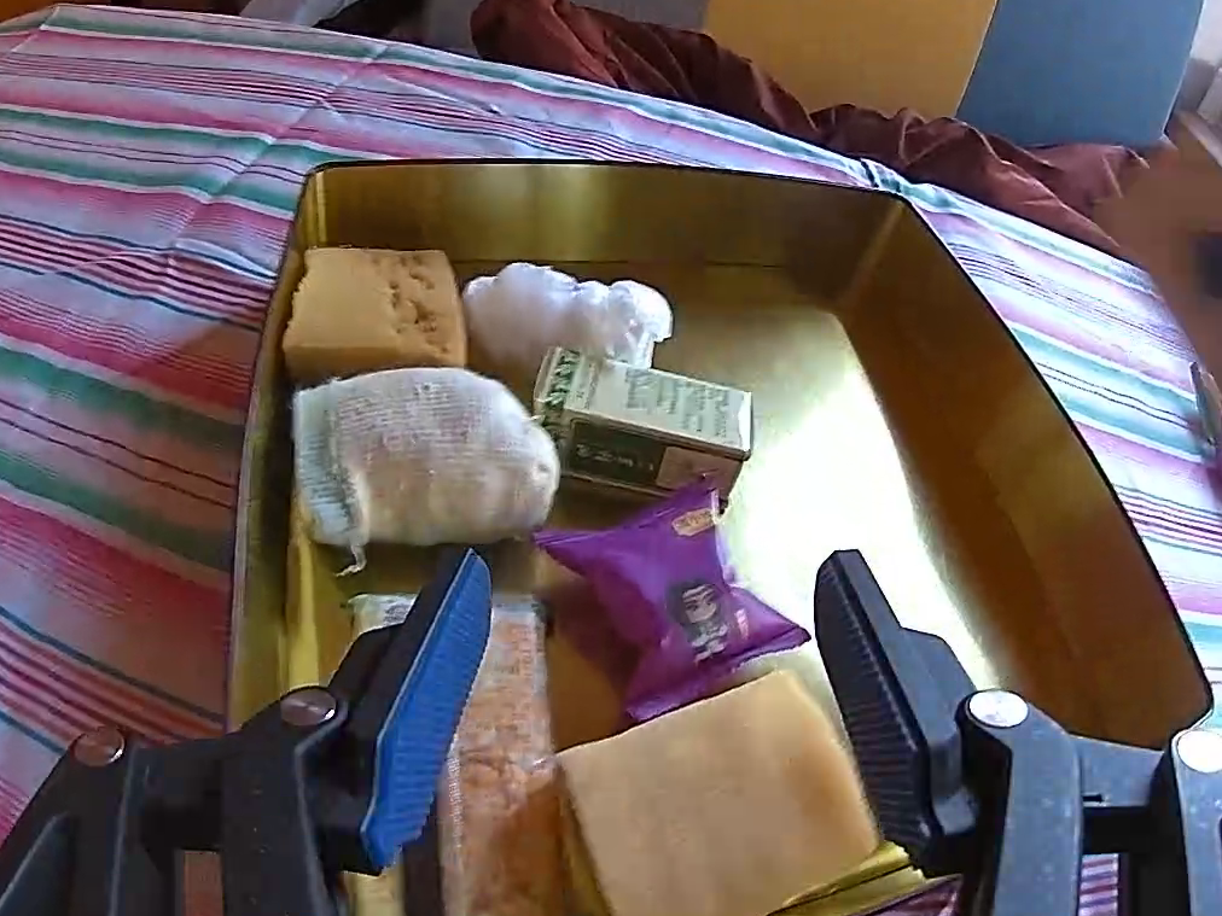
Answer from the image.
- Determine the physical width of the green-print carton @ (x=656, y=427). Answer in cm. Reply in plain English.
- From the image, the width of the green-print carton @ (x=656, y=427) is estimated at 4.1 cm.
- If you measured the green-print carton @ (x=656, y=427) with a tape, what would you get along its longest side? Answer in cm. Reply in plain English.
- At its longest, the green-print carton @ (x=656, y=427) measures roughly 7.0 cm.
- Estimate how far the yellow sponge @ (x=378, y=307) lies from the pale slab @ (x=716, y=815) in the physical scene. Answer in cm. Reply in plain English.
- The distance from the pale slab @ (x=716, y=815) to the yellow sponge @ (x=378, y=307) is 18.8 cm.
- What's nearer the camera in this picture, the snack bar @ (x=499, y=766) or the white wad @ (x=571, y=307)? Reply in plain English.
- Checking the snack bar @ (x=499, y=766) against the white wad @ (x=571, y=307), the one with less depth is the snack bar.
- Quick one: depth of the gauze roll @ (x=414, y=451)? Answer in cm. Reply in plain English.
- Along the camera's viewing axis, the gauze roll @ (x=414, y=451) is 19.4 cm out.
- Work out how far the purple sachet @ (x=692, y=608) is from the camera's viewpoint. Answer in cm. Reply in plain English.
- Seen from the camera, the purple sachet @ (x=692, y=608) lies at a depth of 18.4 cm.
